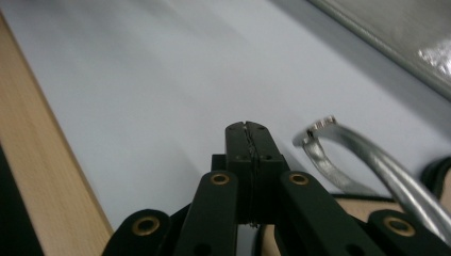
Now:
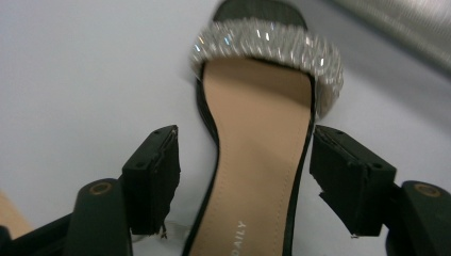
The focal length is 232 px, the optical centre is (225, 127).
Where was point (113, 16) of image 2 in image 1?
[276, 83]
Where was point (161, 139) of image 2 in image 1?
on the gripper
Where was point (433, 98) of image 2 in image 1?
out of view
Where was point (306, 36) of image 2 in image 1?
out of view
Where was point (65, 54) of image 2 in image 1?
[223, 108]
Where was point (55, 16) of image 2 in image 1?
[214, 66]
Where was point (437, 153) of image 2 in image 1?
out of view
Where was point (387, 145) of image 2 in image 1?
out of view
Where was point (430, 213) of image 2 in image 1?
on the gripper
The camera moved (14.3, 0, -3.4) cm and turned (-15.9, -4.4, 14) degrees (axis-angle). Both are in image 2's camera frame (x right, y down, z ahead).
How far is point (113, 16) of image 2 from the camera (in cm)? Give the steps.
Same point in image 1: (276, 83)
Lens distortion: small
Without the rotation = (276, 83) rotated by (15.9, 4.4, -14) degrees = (279, -6)
Shift in x = 279 - 113 = 166 px
Pixels from centre = 279 - 225 = 54 px
Depth = (focal length × move right - pixels from centre × move ahead) / shift = (232 × 14.3 - 54 × (-3.4)) / 166 = (3317.6 - (-183.6)) / 166 = 3501.2 / 166 = 21.1 cm
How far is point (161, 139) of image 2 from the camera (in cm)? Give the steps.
Same point in image 1: it moves with the camera, so can't triangulate
Estimated depth ≈ 8.6 cm
